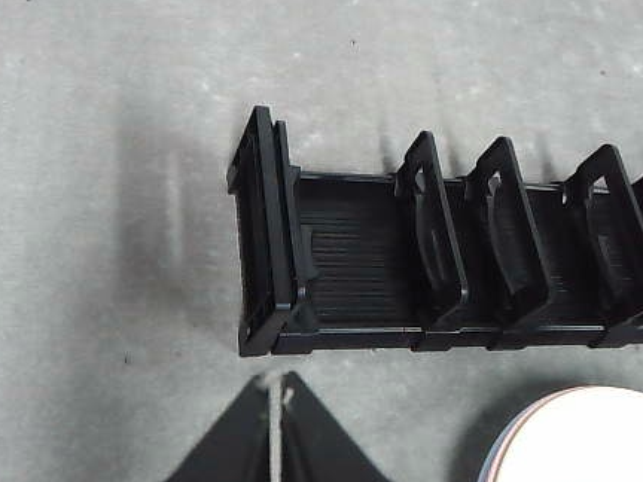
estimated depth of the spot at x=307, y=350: 39.8 cm.
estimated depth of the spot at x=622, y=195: 43.0 cm.
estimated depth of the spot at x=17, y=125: 40.8 cm.
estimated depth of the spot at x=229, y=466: 8.8 cm.
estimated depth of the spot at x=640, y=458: 43.0 cm.
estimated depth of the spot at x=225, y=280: 40.6 cm.
